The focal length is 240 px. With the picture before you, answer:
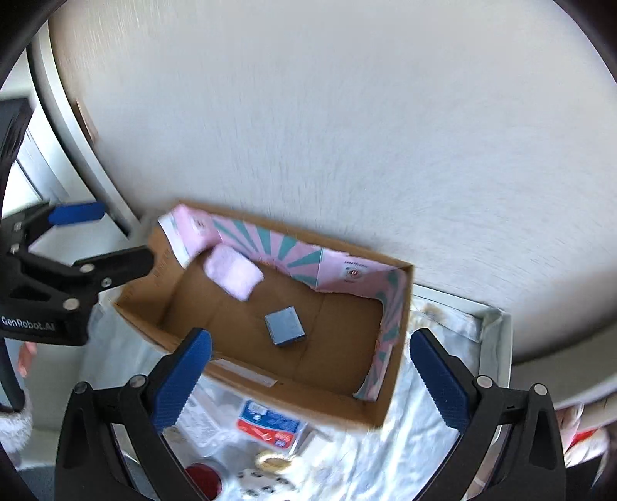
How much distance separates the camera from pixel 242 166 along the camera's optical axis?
0.667 feet

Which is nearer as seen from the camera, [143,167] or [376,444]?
[376,444]

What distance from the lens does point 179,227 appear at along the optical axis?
10.86 inches

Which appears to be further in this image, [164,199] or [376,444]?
[164,199]

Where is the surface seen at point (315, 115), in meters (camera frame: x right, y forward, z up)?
(0.004, 0.142, 0.103)

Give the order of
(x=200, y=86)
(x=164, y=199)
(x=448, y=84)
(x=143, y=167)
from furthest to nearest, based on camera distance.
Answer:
(x=164, y=199)
(x=143, y=167)
(x=200, y=86)
(x=448, y=84)

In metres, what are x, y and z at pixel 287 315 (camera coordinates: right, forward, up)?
(-0.024, 0.256, -0.058)

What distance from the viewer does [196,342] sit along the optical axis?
88 mm

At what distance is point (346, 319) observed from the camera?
28.1 cm

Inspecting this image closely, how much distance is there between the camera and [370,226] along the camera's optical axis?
220mm

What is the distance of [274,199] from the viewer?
230mm

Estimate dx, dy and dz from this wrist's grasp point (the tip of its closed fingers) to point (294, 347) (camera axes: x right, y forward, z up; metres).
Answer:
(-0.018, 0.135, -0.063)

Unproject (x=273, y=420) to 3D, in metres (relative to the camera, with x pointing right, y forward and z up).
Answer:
(-0.037, 0.207, -0.166)

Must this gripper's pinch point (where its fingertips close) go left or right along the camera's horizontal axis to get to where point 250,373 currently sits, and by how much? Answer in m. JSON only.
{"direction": "left", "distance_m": 0.056}

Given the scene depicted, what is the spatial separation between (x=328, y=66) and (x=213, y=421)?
13.91 inches

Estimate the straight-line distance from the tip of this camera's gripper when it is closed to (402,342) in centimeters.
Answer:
9.8

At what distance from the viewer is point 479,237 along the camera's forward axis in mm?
176

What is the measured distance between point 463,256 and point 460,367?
175 millimetres

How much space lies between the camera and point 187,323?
277mm

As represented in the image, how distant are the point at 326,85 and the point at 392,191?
9.8 cm

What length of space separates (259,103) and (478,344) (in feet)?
1.259

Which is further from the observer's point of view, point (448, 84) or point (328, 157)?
point (328, 157)

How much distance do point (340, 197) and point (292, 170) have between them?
0.048 meters

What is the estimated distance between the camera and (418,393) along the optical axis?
0.235 meters

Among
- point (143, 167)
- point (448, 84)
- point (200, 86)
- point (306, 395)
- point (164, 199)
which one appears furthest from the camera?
point (164, 199)

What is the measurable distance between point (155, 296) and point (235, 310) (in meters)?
0.111

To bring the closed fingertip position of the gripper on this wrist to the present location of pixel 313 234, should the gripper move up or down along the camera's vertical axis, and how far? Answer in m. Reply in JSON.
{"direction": "up", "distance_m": 0.065}
